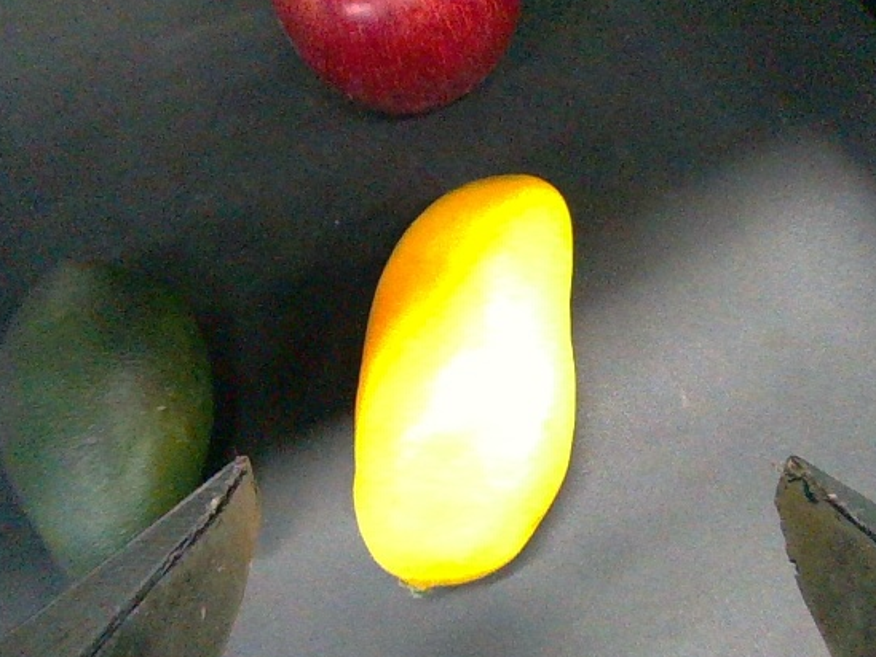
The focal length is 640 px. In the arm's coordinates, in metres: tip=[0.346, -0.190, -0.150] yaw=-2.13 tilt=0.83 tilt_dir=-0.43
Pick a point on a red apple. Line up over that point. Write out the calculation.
Red apple: pixel (398, 11)
Where the gripper would land: (515, 493)
Offset right in the picture: about -0.030 m
Offset up in the picture: about 0.127 m
Picture right, in the arm's axes = (cos(yaw), sin(yaw)) = (cos(-2.13), sin(-2.13)) = (-0.531, -0.848)
Picture up, in the arm's axes = (-sin(yaw), cos(yaw)) = (0.848, -0.531)
Move = offset right * picture right + offset up * picture up = -0.030 * (-0.531, -0.848) + 0.127 * (0.848, -0.531) = (0.124, -0.042) m
Goal = tip + move = (0.346, -0.190) + (0.124, -0.042) = (0.470, -0.232) m
Length of the move = sqrt(0.124^2 + (-0.042)^2) = 0.131 m
Lined up to begin with (within 0.02 m)? 0.131 >= 0.02, so no
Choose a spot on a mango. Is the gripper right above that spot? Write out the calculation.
Mango: pixel (466, 386)
Where the gripper would land: (515, 493)
Offset right in the picture: about -0.012 m
Offset up in the picture: about 0.025 m
Picture right, in the arm's axes = (cos(yaw), sin(yaw)) = (cos(-2.13), sin(-2.13)) = (-0.531, -0.848)
Picture up, in the arm's axes = (-sin(yaw), cos(yaw)) = (0.848, -0.531)
Move = offset right * picture right + offset up * picture up = -0.012 * (-0.531, -0.848) + 0.025 * (0.848, -0.531) = (0.028, -0.003) m
Goal = tip + move = (0.346, -0.190) + (0.028, -0.003) = (0.374, -0.193) m
Length of the move = sqrt(0.028^2 + (-0.003)^2) = 0.028 m
Lined up (within 0.02 m)? 0.028 >= 0.02, so no
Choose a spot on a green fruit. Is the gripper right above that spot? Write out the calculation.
Green fruit: pixel (101, 412)
Where the gripper would land: (515, 493)
Offset right in the picture: about -0.107 m
Offset up in the picture: about 0.019 m
Picture right, in the arm's axes = (cos(yaw), sin(yaw)) = (cos(-2.13), sin(-2.13)) = (-0.531, -0.848)
Picture up, in the arm's axes = (-sin(yaw), cos(yaw)) = (0.848, -0.531)
Move = offset right * picture right + offset up * picture up = -0.107 * (-0.531, -0.848) + 0.019 * (0.848, -0.531) = (0.073, 0.081) m
Goal = tip + move = (0.346, -0.190) + (0.073, 0.081) = (0.419, -0.109) m
Length of the move = sqrt(0.073^2 + 0.081^2) = 0.109 m
Lined up (within 0.02 m)? 0.109 >= 0.02, so no
